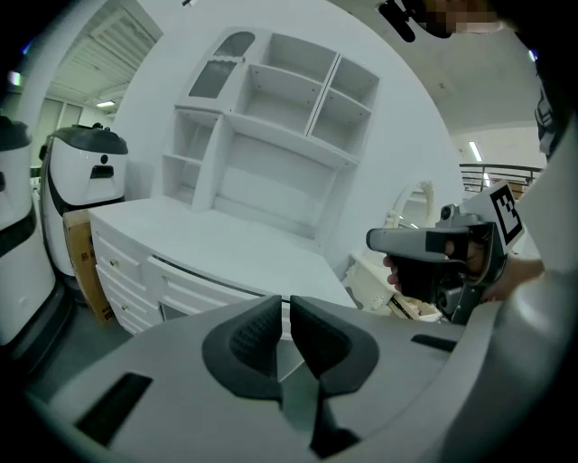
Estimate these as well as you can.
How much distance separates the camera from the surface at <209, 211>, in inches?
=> Looks like 29.9 inches.
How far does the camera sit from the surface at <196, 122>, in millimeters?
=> Estimated at 625 millimeters.
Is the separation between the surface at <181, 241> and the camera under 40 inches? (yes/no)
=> yes
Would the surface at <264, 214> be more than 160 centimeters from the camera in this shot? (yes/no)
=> no
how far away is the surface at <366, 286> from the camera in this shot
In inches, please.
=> Its depth is about 32.9 inches.
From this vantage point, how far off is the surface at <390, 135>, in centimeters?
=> Looks like 85.5 centimeters.
